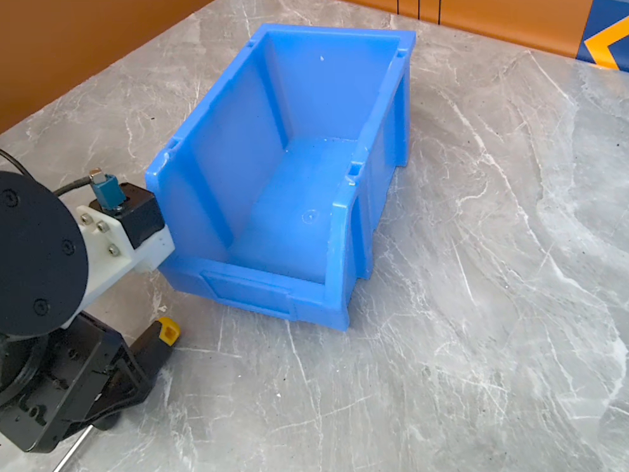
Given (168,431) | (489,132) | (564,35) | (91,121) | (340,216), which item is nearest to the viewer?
(340,216)

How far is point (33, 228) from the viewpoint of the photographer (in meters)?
0.175

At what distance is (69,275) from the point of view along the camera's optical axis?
18.7 cm

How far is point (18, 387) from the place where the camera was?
0.241m

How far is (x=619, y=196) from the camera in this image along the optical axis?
0.368 metres

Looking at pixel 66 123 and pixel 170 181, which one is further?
pixel 66 123

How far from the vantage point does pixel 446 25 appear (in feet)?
2.097

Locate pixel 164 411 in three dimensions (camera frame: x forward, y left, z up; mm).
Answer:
(328, 111, -125)

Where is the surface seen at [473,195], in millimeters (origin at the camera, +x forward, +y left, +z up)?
(402, -155, 36)

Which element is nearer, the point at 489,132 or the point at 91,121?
the point at 489,132

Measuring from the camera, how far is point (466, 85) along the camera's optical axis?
0.510 metres

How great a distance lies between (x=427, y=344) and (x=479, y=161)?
8.02 inches

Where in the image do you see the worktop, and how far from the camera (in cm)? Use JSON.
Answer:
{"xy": [623, 295], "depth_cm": 30.8}

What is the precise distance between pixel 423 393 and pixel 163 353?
20.1 centimetres

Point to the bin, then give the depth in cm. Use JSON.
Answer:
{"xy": [228, 124], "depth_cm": 38.9}

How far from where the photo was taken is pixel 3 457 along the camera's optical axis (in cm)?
33.2

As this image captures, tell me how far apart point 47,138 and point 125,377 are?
39.5 cm

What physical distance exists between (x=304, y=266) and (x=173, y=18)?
0.614 m

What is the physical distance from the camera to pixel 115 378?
31.9cm
